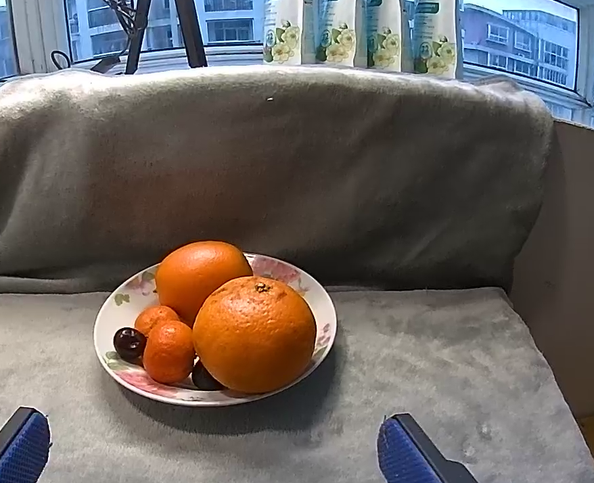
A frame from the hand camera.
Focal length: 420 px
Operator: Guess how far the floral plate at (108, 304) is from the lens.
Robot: 12.0 inches.
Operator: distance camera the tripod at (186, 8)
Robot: 14.3 inches.
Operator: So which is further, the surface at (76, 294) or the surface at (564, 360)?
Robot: The surface at (564, 360).
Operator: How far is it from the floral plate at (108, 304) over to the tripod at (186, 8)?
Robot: 11.7 inches.
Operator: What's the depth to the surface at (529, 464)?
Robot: 8.6 inches.
